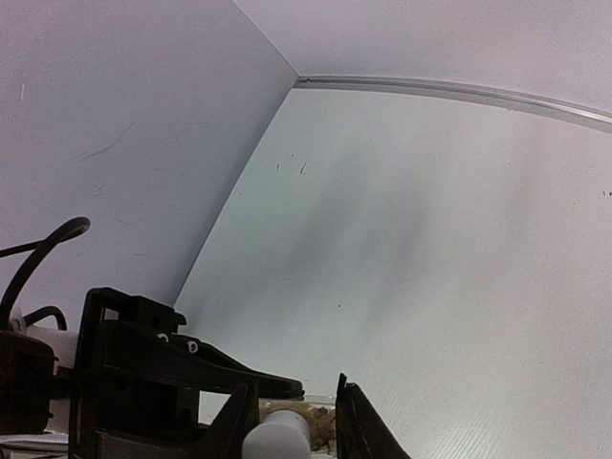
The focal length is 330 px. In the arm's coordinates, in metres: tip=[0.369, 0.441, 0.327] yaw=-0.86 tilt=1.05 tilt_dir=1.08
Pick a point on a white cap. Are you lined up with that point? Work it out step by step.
White cap: pixel (276, 435)
Where the gripper would land, going straight down: (445, 379)
Error right in the picture ≈ 0.006 m (measured parallel to the ground, though from here the point appears left of the landing spot)
Error up in the picture ≈ -0.010 m
Picture right, in the arm's axes = (cos(yaw), sin(yaw)) = (cos(-0.86), sin(-0.86)) = (0.652, -0.758)
Picture up, in the arm's axes = (-sin(yaw), cos(yaw)) = (0.758, 0.652)
Move = error right · picture right + error up · picture up = 0.006 · (0.652, -0.758) + (-0.010) · (0.758, 0.652) = (-0.004, -0.011) m
Goal = tip + move = (0.369, 0.441) + (-0.004, -0.011) = (0.365, 0.430) m
Distance to move = √((-0.004)² + (-0.011)²) = 0.012 m
Lined up (within 0.02 m)? 0.012 < 0.02, so yes
